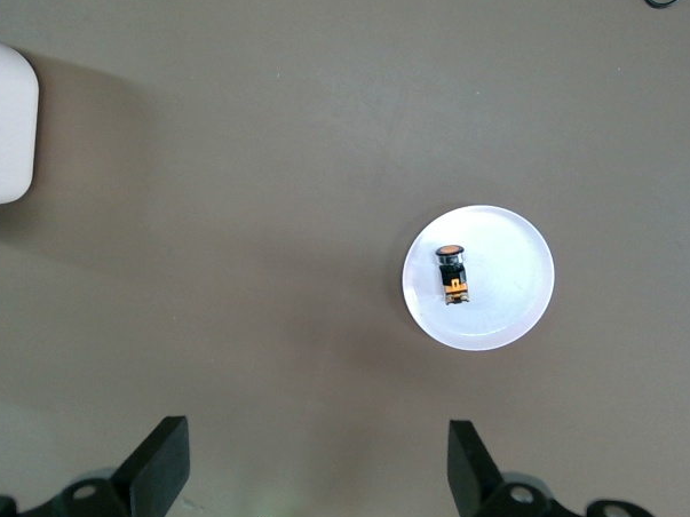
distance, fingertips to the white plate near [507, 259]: 449 millimeters
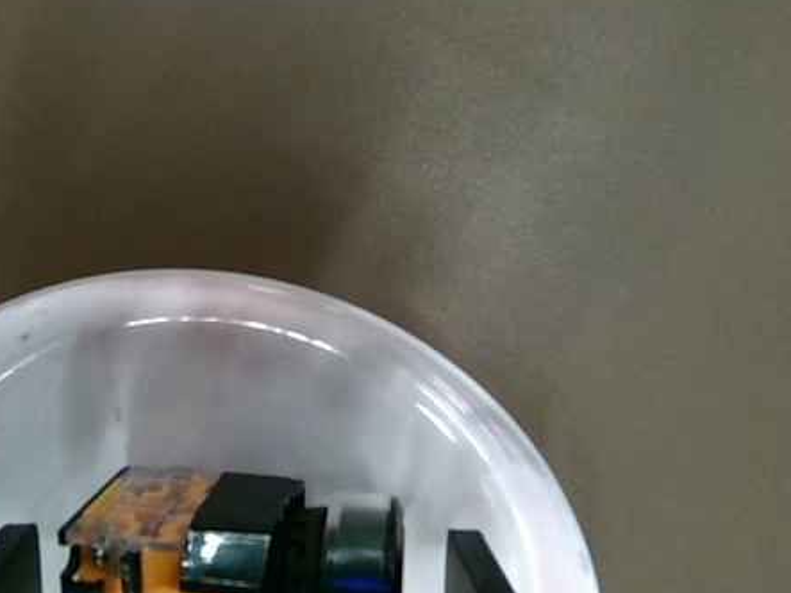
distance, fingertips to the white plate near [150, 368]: 49 millimeters
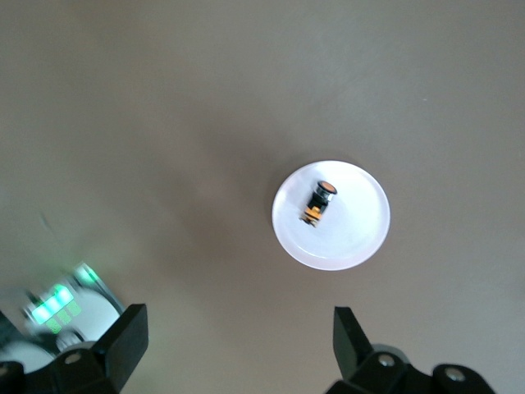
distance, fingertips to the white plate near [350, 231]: 394 millimeters
